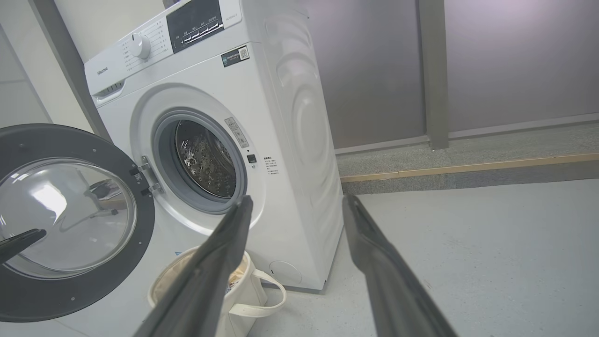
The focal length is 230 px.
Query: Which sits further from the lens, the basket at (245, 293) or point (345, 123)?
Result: Point (345, 123).
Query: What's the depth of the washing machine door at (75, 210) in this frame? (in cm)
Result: 54.9 centimeters.
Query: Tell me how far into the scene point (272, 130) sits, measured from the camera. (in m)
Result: 0.517 meters.
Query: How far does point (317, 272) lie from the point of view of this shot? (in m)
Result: 0.665 meters.
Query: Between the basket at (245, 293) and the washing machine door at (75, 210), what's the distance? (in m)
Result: 0.472 meters.
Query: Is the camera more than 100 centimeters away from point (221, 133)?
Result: Nope.
